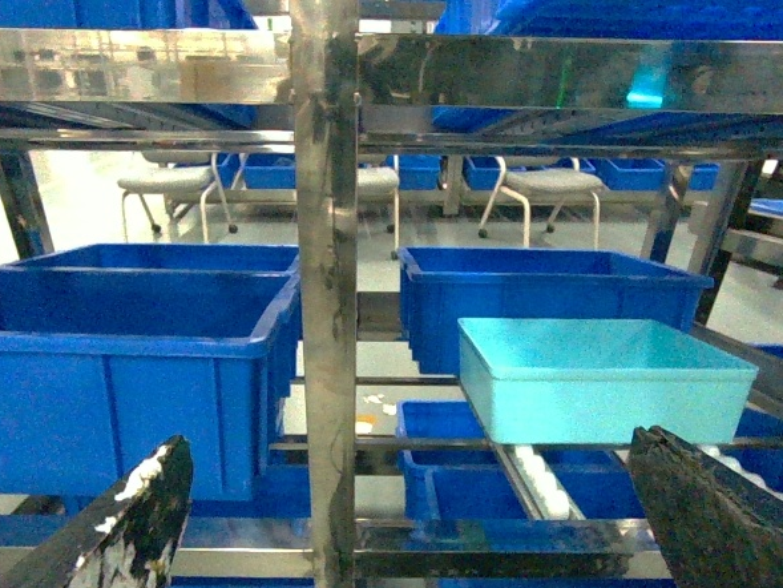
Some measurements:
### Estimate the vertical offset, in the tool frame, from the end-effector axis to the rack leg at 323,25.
up: 6.4 centimeters

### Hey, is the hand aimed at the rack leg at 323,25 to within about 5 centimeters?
no

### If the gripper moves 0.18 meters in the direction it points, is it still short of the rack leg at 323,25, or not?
yes

